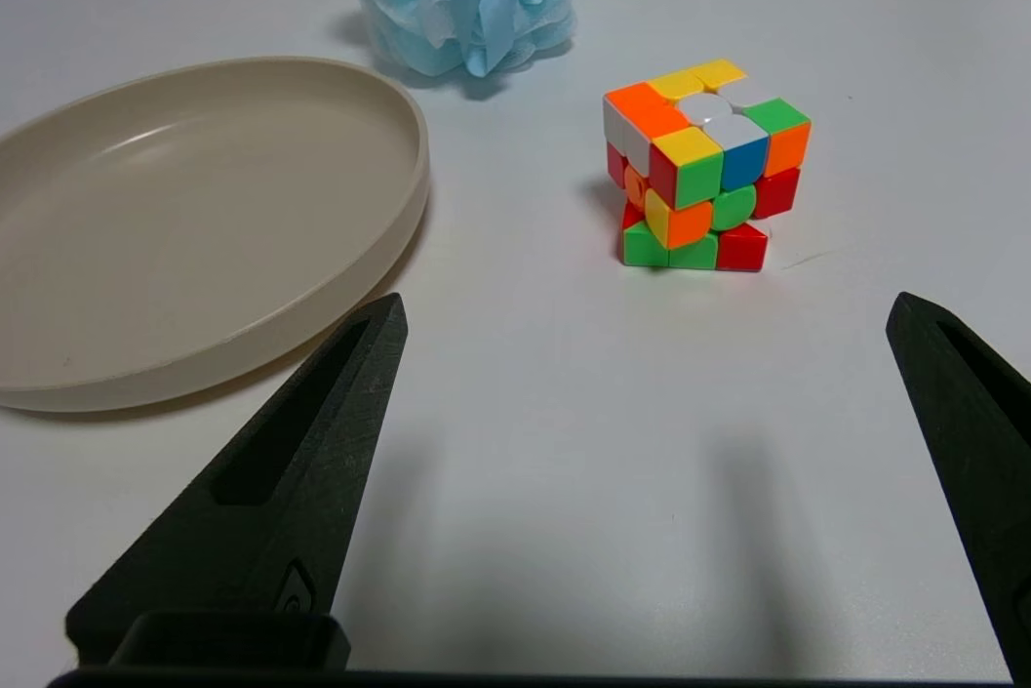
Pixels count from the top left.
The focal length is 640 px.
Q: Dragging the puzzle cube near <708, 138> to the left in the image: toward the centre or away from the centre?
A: Toward the centre.
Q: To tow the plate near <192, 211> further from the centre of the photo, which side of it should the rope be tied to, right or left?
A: Left.
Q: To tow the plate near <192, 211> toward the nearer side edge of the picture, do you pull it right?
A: No.
